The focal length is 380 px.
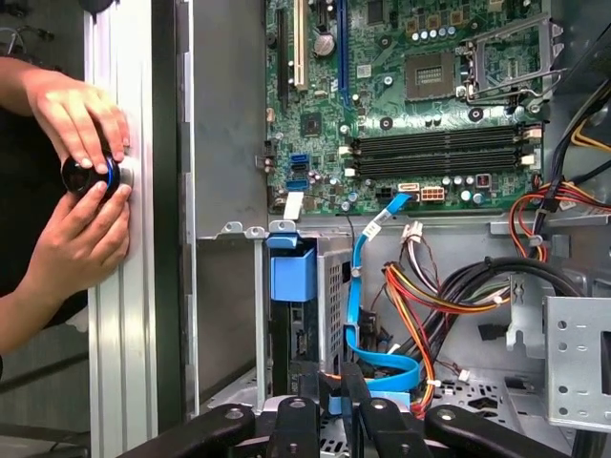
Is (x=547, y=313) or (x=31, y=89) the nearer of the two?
(x=547, y=313)

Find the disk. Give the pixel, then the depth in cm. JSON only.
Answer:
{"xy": [289, 333], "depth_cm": 23.1}

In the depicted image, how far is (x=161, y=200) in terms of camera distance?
237 mm

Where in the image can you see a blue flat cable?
(354,298)

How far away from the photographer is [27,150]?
59.9 centimetres

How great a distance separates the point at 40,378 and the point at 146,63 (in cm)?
129.6

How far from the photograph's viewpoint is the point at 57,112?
0.415 m

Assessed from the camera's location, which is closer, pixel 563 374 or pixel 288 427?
pixel 288 427

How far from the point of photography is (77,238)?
0.433 meters

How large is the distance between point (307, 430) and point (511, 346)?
0.771 feet

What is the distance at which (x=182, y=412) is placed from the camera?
23.6 centimetres

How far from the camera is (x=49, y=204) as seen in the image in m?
0.619

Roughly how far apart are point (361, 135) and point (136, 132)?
28.7 centimetres

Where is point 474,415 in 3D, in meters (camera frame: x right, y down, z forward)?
(0.047, 0.050, 0.104)

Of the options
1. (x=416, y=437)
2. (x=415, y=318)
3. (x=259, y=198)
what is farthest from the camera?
(x=259, y=198)

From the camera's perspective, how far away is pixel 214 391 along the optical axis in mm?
278

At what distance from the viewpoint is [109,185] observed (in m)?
0.444

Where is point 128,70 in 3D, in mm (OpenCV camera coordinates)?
(-220, -209, 471)

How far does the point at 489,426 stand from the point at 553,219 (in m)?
0.215
